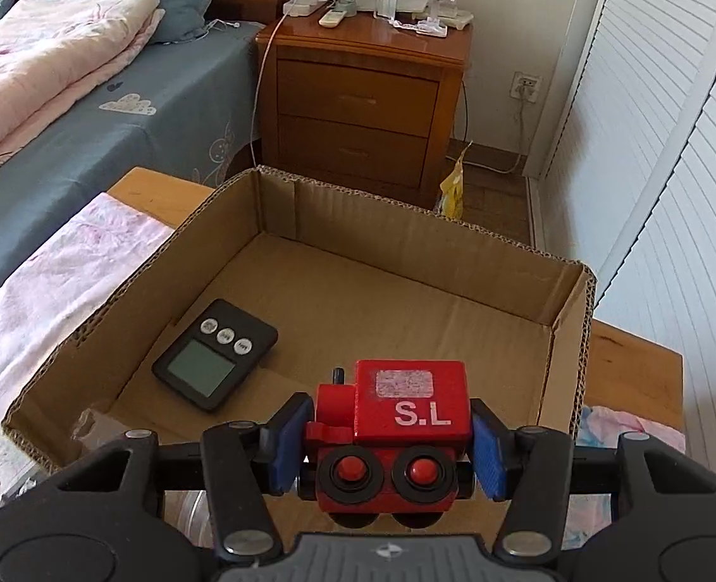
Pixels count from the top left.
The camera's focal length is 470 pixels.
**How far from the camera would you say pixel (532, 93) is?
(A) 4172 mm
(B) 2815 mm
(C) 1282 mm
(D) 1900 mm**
(C)

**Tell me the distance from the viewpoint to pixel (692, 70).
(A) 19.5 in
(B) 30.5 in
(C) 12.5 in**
(A)

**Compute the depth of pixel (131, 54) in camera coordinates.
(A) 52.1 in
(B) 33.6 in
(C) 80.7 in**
(B)

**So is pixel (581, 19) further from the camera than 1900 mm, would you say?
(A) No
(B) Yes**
(A)

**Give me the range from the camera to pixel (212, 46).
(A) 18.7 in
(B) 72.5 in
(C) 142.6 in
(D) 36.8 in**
(D)

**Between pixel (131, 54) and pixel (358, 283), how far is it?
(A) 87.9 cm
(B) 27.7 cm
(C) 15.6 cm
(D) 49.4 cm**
(A)

